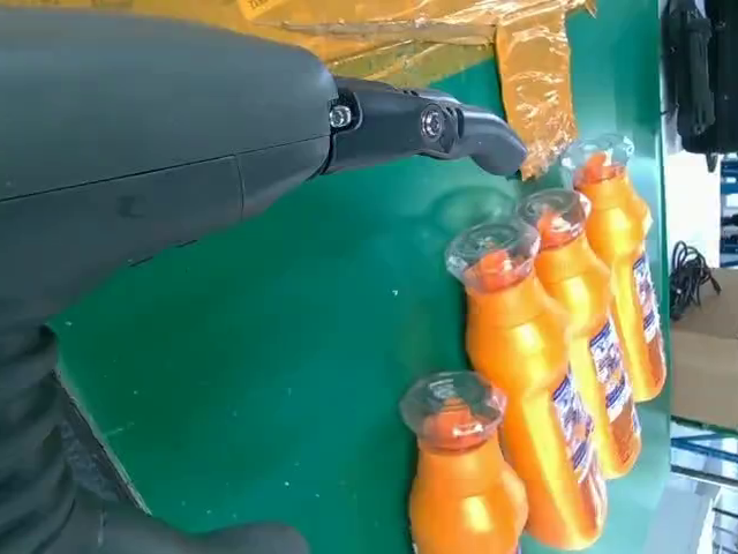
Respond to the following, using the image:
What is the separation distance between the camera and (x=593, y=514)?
14.32 inches

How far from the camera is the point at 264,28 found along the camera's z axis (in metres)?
0.208

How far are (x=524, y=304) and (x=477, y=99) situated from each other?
14.8cm

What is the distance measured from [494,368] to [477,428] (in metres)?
0.052

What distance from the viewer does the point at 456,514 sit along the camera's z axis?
0.288 metres

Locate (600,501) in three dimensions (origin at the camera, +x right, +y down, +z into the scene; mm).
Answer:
(181, 175, 374)

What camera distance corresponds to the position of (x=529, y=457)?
0.337 m

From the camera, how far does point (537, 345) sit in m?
0.312

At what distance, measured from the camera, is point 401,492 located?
1.068 feet

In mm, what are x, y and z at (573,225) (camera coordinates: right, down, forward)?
(150, -37, 354)

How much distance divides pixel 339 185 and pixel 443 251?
0.348 feet

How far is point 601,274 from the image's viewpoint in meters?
0.374

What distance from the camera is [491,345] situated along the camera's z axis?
12.61 inches

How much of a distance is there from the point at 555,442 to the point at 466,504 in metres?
0.086

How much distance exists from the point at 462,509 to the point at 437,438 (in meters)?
0.047

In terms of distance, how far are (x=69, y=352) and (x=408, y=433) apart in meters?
0.218

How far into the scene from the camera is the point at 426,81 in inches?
11.64

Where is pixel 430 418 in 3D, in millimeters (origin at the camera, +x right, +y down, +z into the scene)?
(36, 83, 287)
